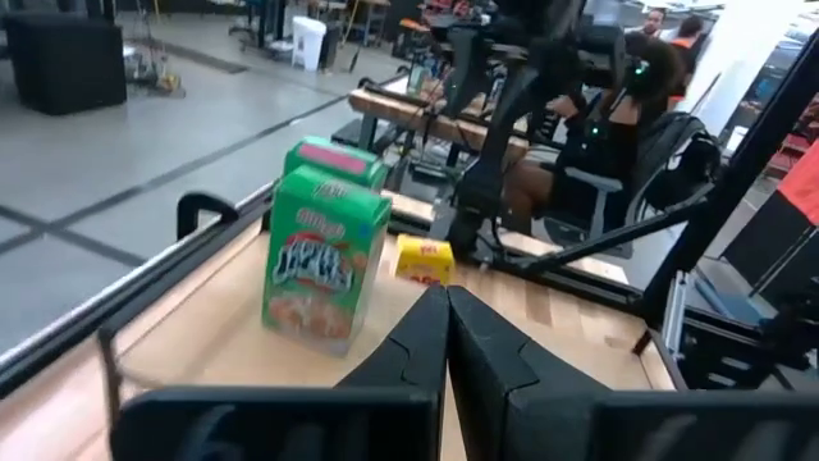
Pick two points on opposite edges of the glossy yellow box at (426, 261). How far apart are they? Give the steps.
Actual size ~ 7.2 cm
Edge pixels: (398, 256), (453, 266)
Size in the image = sqrt((453 - 398)**2 + (266 - 256)**2) = 56 px
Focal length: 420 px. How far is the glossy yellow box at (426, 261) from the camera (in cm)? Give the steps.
Depth = focal length * actual size / size in the image = 420 * 7.2 / 56 = 54.0 cm
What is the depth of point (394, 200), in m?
0.896
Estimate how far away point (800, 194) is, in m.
2.884
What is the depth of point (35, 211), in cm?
204.8
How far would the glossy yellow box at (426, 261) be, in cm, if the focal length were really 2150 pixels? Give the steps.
Depth = focal length * actual size / size in the image = 2150 * 7.2 / 56 = 276.4 cm
